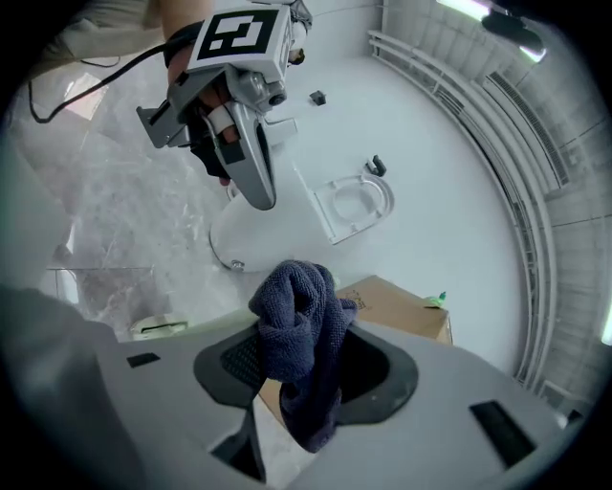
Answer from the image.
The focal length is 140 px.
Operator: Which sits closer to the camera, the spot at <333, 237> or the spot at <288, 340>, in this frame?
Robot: The spot at <288, 340>.
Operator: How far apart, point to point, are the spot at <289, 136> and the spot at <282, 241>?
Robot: 45.0 inches.
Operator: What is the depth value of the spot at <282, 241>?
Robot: 18.8 inches.
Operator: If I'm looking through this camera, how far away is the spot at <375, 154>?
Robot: 42.7 inches.
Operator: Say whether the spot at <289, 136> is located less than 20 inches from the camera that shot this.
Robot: No.
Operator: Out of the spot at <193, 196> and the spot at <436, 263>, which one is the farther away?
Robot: The spot at <436, 263>.
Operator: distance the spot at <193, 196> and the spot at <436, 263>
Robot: 63.6 inches.
